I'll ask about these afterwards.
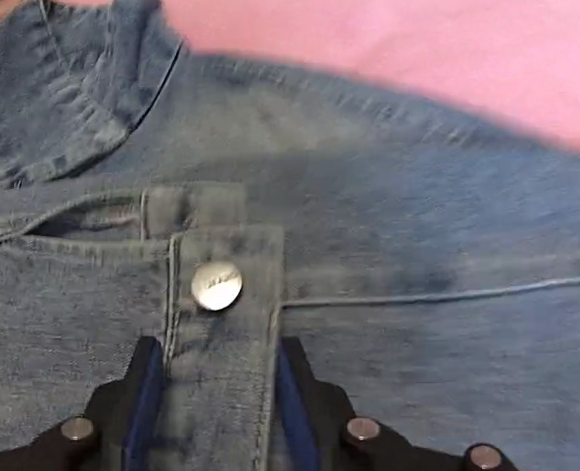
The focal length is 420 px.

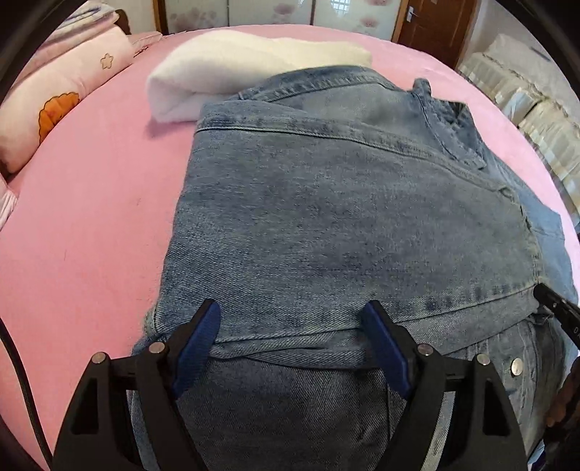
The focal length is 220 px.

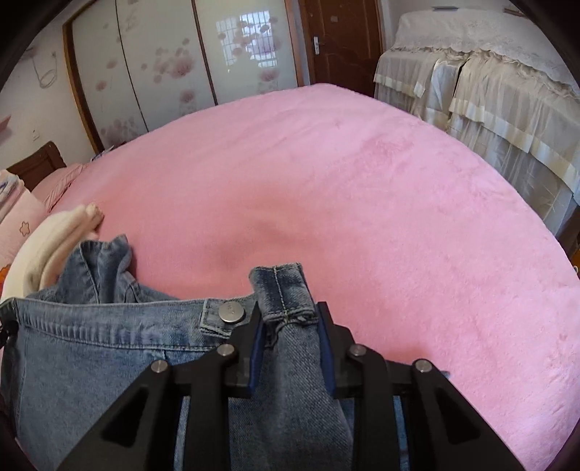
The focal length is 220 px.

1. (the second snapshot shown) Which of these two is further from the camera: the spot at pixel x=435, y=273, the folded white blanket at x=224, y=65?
the folded white blanket at x=224, y=65
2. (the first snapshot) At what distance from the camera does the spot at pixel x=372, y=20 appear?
26.2 cm
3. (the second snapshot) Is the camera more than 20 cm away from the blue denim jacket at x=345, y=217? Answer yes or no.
no
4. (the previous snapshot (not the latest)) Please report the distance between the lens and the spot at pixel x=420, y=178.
15.0 cm
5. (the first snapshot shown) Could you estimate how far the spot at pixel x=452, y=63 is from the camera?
22.9 cm
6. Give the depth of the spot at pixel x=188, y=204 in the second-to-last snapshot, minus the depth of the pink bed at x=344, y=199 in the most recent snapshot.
-9.1 cm
